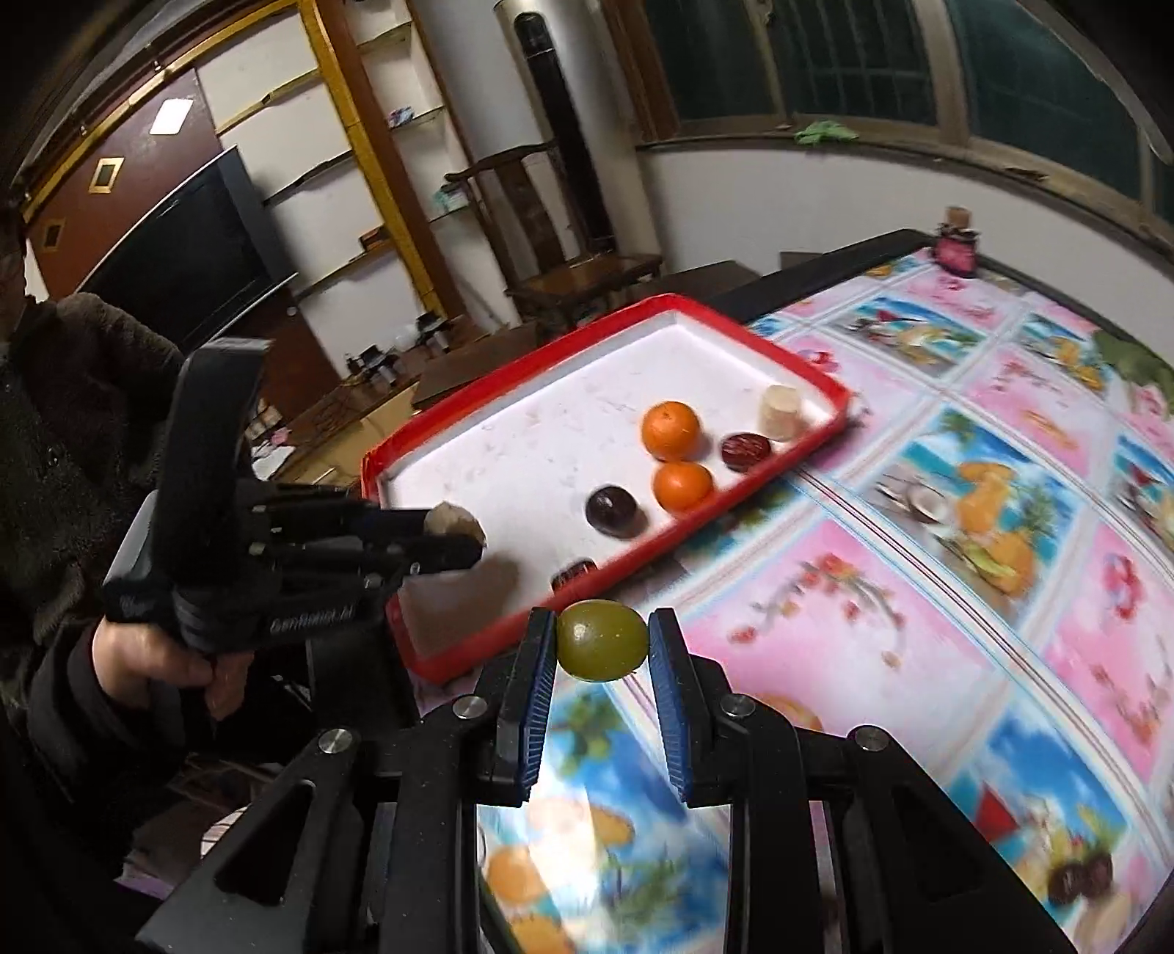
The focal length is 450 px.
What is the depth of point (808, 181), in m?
1.099
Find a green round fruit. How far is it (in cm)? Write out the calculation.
Pixel: (602, 638)
Endpoints: (602, 599), (602, 682)
Apparent size = 682 - 599 = 83 px
Real size ≈ 2.3 cm
Distance from the camera = focal length × real size / apparent size = 450 × 2.3 / 83 = 12.5 cm
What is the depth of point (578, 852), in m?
0.146
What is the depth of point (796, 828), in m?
0.047
